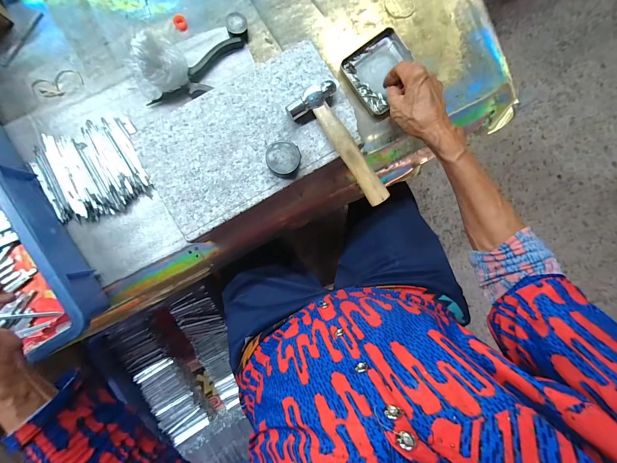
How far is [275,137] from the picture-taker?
31.2 cm

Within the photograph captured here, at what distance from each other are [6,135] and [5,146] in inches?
1.43

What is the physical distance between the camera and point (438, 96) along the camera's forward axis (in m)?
0.319

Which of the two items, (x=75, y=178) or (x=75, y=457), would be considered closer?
(x=75, y=457)

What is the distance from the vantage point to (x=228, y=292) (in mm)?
462

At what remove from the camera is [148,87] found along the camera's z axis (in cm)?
35.2

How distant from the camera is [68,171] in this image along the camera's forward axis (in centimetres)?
35.0

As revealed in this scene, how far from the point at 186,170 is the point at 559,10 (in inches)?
63.84

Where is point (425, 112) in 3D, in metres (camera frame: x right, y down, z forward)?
(0.139, -0.141, 0.314)

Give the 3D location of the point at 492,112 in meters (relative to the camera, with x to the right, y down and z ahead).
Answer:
(0.292, -0.188, 0.419)

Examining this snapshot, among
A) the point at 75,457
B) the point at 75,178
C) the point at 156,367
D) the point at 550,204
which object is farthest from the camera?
the point at 550,204

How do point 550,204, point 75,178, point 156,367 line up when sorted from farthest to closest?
point 550,204 > point 156,367 > point 75,178

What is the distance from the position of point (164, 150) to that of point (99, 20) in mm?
264

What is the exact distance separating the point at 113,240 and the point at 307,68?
34.6cm

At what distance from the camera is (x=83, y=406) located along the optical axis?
0.928ft

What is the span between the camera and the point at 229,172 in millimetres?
309

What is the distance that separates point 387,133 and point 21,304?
0.566m

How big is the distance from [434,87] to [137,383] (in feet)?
2.644

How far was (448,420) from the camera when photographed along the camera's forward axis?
0.171 meters

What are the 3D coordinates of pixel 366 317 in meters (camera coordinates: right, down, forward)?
(0.067, 0.100, 0.306)

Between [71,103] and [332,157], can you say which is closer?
[332,157]

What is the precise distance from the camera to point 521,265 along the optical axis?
0.280 metres

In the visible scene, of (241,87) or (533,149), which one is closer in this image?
(241,87)
